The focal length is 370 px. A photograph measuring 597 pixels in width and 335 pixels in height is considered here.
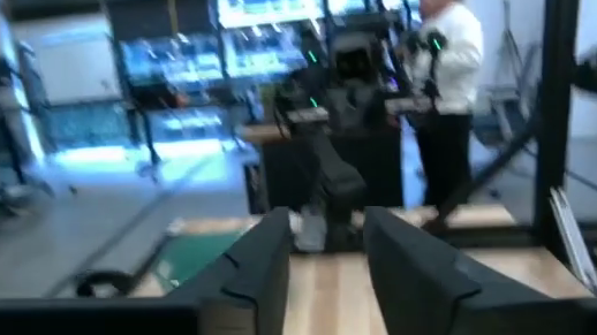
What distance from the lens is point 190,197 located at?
3.526 meters

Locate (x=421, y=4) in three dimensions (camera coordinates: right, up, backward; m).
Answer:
(0.698, 0.932, -2.105)

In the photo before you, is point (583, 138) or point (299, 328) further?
point (583, 138)

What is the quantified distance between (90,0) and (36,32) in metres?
0.751

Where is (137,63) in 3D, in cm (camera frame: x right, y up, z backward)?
(-178.1, 114.9, -406.7)

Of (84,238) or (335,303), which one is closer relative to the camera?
(335,303)

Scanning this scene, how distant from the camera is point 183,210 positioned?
323.3cm

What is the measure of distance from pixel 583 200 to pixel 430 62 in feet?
5.245

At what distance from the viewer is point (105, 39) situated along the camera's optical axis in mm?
4033

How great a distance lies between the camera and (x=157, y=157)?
4.383 metres

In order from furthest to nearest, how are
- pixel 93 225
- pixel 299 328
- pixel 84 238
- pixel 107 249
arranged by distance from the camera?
pixel 93 225 → pixel 84 238 → pixel 107 249 → pixel 299 328

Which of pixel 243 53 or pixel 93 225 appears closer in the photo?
pixel 93 225

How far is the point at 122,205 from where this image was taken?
350.2 cm

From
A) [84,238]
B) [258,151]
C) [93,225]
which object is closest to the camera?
[258,151]

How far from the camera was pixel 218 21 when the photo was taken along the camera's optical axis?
388.4 centimetres

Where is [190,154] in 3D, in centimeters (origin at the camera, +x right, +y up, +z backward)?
(-126.8, 15.1, -437.1)

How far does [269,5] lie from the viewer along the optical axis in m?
3.819

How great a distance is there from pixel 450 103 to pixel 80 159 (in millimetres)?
4253

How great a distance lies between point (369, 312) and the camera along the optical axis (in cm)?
54.2

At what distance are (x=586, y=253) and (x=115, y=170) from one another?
15.652ft

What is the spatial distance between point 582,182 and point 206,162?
371.4 centimetres

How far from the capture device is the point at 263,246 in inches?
3.08

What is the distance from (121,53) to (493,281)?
464.0 centimetres
